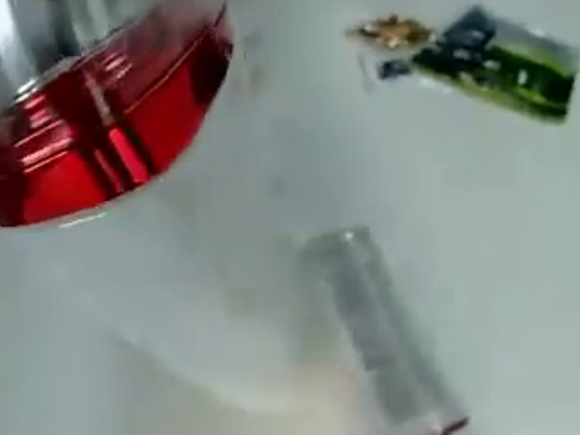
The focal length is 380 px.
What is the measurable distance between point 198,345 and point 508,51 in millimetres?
301

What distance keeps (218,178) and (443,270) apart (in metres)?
0.131

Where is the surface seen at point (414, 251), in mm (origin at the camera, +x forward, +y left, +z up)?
(163, -54, -15)

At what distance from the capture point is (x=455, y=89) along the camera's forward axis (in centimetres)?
23.3

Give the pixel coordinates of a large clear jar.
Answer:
(93, 78)

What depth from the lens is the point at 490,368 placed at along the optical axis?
0.124 meters

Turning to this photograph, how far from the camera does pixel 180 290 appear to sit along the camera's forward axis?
0.576 feet

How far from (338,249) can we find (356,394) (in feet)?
0.213

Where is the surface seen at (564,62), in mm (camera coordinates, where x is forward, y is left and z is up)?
(247, -214, 145)

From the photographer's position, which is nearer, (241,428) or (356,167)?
(241,428)

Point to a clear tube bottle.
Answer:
(379, 341)

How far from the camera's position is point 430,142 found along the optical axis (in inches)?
8.04

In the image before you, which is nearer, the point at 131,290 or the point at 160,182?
the point at 131,290

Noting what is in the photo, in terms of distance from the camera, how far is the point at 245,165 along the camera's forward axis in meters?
0.218

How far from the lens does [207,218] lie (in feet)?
0.652

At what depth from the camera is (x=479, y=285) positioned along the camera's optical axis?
5.74 inches

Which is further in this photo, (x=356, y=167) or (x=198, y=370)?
(x=356, y=167)

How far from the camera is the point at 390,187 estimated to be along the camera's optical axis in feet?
0.615

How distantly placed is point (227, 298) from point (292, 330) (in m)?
0.035
